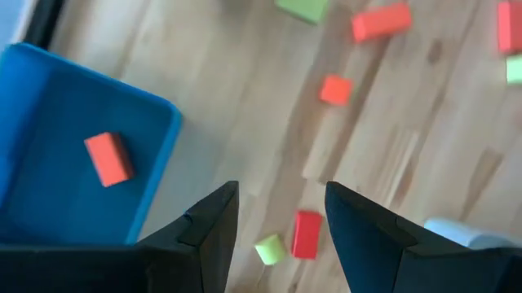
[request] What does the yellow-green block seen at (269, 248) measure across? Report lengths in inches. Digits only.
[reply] 1.4
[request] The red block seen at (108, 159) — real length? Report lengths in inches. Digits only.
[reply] 2.4
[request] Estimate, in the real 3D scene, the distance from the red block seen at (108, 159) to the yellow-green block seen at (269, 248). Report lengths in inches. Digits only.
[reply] 9.0
